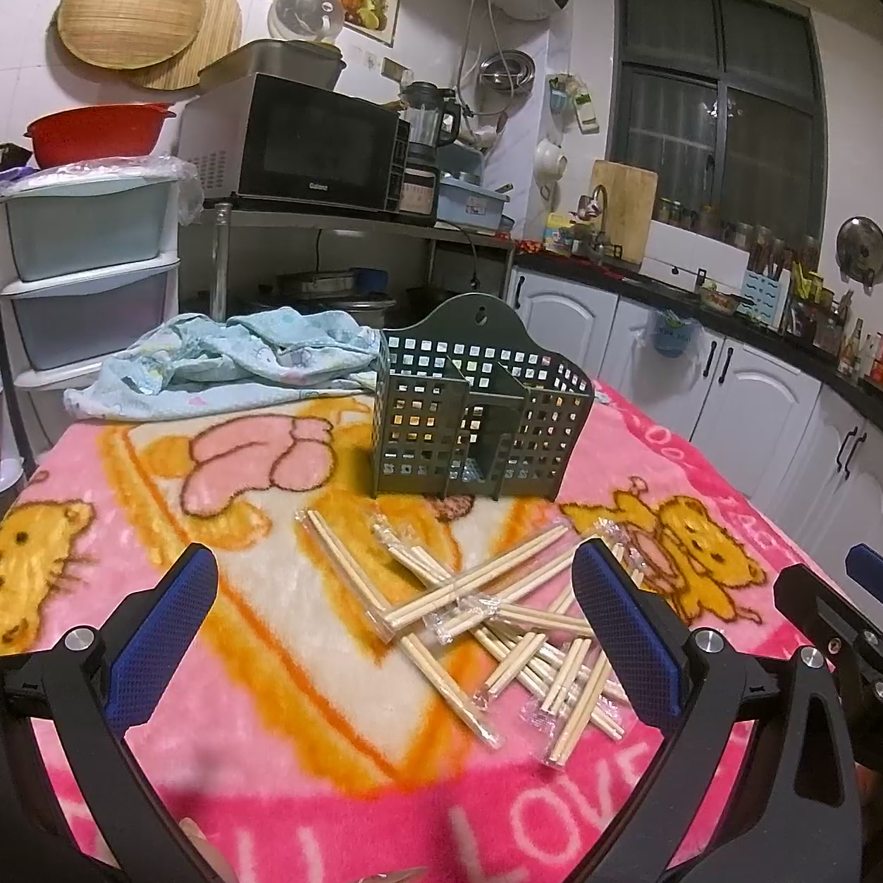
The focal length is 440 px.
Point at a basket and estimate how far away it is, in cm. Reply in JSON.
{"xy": [477, 411], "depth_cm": 34.2}
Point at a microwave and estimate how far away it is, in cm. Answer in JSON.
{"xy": [261, 137], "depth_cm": 65.2}
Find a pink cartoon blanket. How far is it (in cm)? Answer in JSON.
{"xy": [304, 745], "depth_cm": 16.7}
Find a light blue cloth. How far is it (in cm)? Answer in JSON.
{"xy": [195, 366], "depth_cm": 46.6}
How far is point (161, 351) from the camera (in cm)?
53.4
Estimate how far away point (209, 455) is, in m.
0.38
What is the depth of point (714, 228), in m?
1.39
